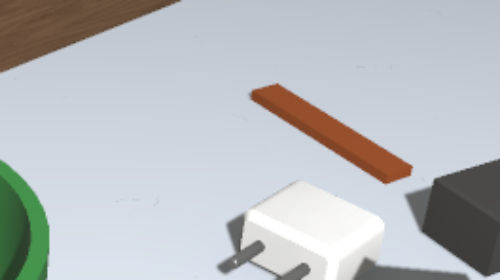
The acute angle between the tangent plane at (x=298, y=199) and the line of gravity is 90 degrees.
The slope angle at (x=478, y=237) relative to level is 90 degrees.
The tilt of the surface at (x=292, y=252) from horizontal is 88 degrees.
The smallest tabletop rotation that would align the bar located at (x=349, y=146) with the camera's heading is 46 degrees.
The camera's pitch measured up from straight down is 62 degrees.
